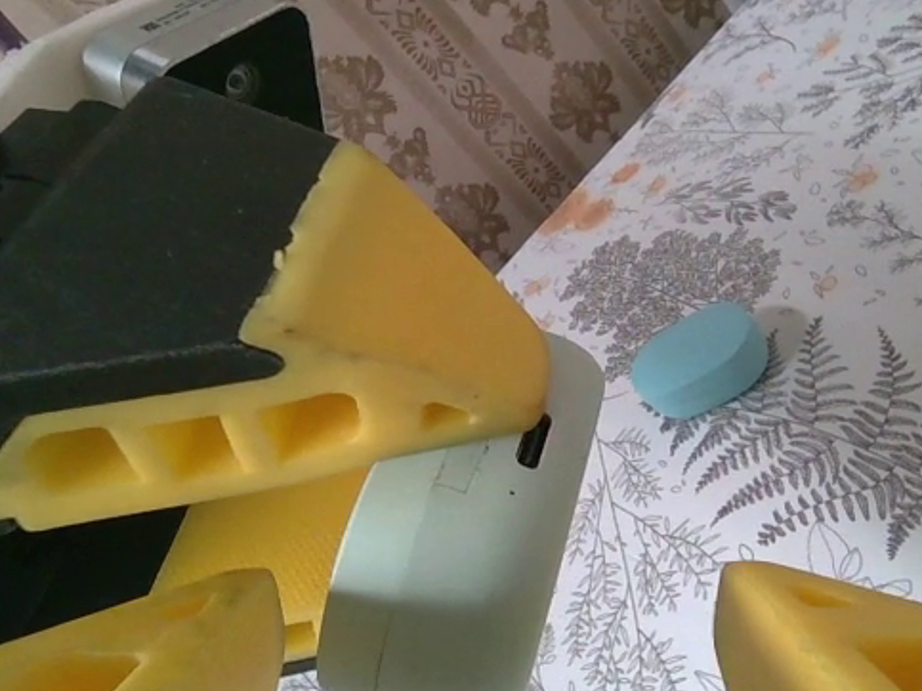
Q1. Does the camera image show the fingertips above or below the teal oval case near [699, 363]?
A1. below

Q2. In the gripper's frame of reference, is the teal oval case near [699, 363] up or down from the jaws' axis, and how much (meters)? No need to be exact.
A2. down by 0.08 metres

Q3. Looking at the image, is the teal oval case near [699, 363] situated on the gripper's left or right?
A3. right

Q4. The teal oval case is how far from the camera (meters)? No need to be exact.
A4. approximately 0.32 metres

